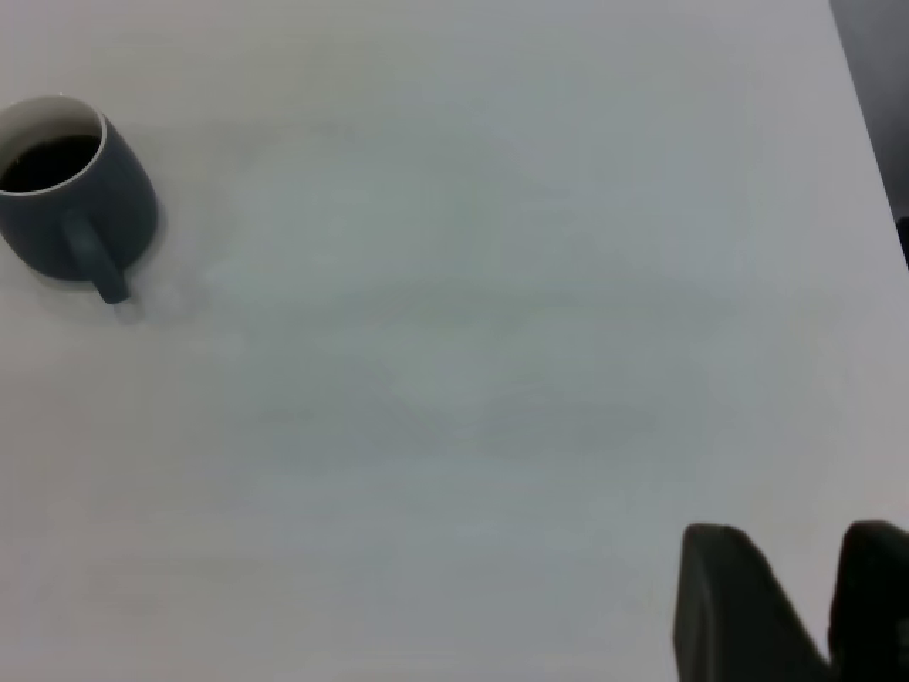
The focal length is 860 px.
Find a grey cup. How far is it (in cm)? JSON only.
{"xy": [73, 192], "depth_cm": 48.3}
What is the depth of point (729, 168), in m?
0.601
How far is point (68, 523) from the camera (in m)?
0.474
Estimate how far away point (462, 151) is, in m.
0.607
